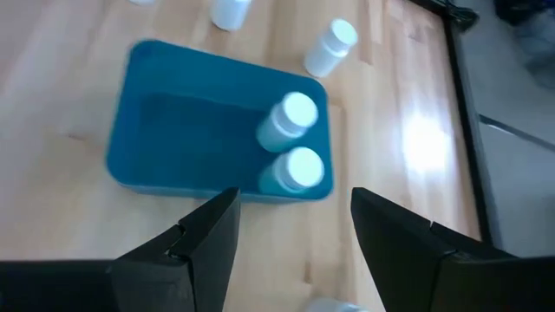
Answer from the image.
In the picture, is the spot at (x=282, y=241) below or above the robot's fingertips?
below
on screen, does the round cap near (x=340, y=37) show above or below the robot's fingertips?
above
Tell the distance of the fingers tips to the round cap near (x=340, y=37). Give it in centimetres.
roughly 27.6 cm
